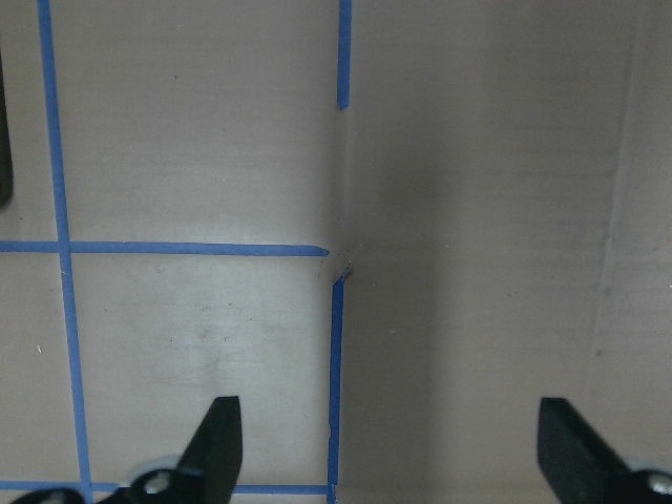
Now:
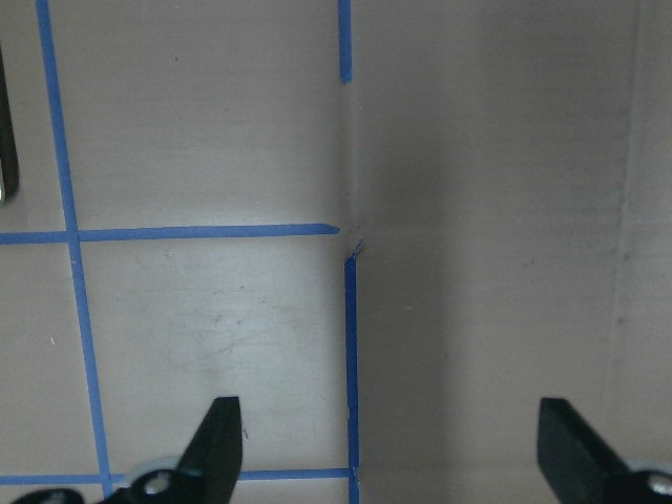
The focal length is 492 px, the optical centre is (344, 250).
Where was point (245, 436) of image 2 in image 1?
hidden
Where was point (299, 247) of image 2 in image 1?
[289, 267]
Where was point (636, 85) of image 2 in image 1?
[625, 126]
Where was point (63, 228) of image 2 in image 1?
[55, 238]
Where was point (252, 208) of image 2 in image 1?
[244, 227]
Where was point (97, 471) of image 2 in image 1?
[78, 479]
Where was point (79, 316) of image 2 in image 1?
[66, 325]
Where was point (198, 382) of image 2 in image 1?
[183, 396]
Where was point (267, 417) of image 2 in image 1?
[249, 432]
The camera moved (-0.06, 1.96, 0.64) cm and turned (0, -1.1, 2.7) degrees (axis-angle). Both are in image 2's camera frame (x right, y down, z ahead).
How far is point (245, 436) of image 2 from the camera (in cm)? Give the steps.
In image 1: hidden, so can't triangulate
Estimated depth ~ 45.1 cm
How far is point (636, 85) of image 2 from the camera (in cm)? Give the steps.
In image 1: (625, 126)
Lens distortion: small
Corrected for the turn = (625, 126) rotated by (0, 1.1, -2.7) degrees = (631, 111)
Parallax in y = 111 - 85 = 26 px
Pixels from centre = 111 - 250 = -139 px
Depth = (focal length * move down - pixels from centre * move ahead) / parallax = (492 * 1.96 - (-139) * 0.64) / 26 = (964.32 - (-88.96)) / 26 = 1053.28 / 26 = 40.5 cm
